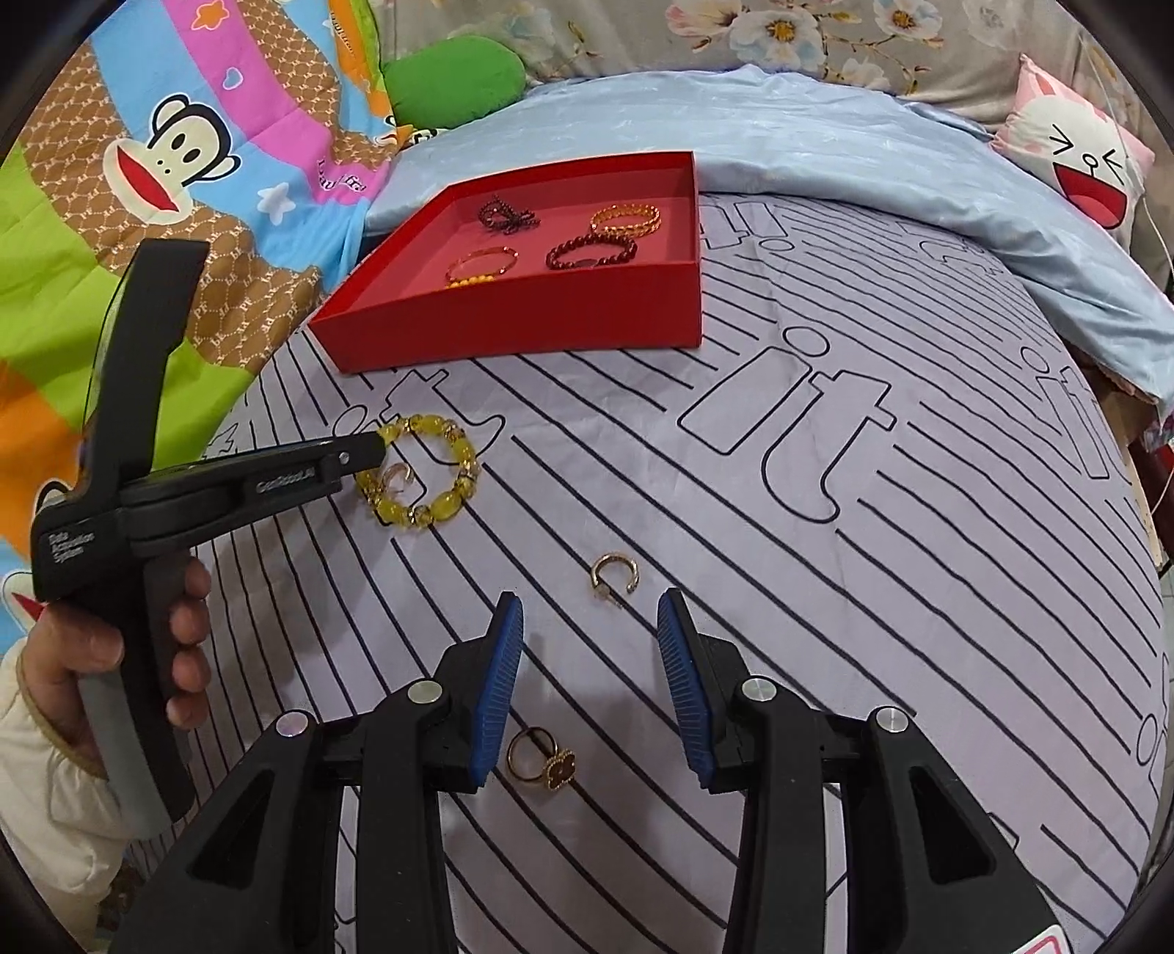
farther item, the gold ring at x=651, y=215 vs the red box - the gold ring
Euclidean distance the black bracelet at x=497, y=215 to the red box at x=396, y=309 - 226 mm
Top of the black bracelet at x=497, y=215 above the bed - 20 mm
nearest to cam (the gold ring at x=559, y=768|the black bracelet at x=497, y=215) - the gold ring
